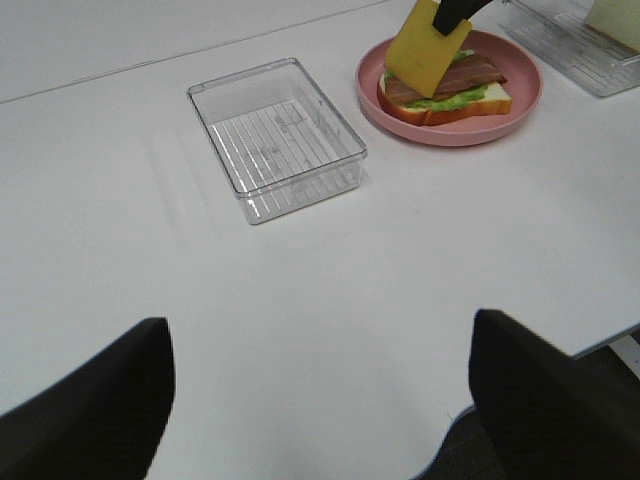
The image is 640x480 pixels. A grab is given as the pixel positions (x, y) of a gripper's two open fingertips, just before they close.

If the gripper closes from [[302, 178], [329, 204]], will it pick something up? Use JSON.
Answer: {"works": true}

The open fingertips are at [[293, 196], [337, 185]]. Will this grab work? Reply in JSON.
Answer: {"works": false, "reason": "too_narrow"}

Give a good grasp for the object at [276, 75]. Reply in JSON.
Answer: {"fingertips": [[198, 164], [233, 152]]}

